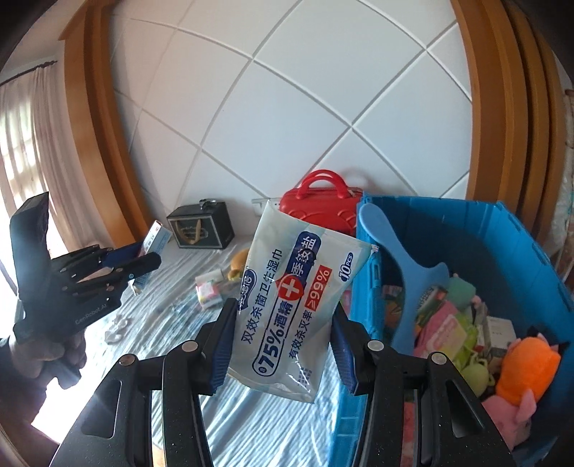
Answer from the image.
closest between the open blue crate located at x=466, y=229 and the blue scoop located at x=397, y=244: blue scoop
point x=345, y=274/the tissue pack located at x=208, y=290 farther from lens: tissue pack located at x=208, y=290
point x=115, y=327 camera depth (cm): 61.8
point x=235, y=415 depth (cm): 38.2
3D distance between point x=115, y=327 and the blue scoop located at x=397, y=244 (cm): 92.3
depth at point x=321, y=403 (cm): 38.6
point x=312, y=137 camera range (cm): 69.5
